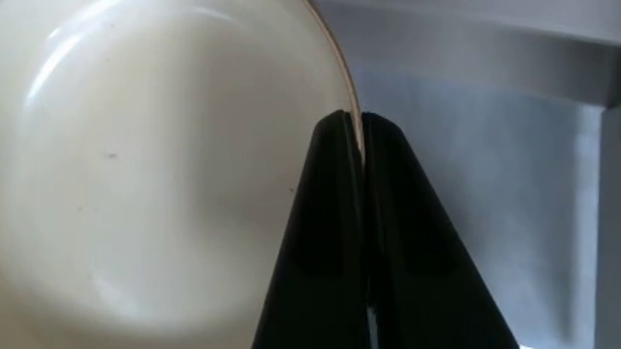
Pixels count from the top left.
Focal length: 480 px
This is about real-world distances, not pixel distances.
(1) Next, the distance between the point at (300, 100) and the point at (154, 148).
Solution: Roughly 5.6 centimetres in a straight line.
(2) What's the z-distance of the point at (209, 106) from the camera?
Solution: Close to 16.2 centimetres.
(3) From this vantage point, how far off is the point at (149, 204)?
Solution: 16.8 centimetres or so.
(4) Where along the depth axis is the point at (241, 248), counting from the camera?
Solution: The point at (241, 248) sits about 16.0 centimetres away.
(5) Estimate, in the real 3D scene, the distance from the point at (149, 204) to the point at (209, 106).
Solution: Straight line: 4.0 centimetres.
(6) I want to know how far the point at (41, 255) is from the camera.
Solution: About 16.7 centimetres from the camera.
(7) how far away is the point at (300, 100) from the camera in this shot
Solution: Depth: 14.8 centimetres.
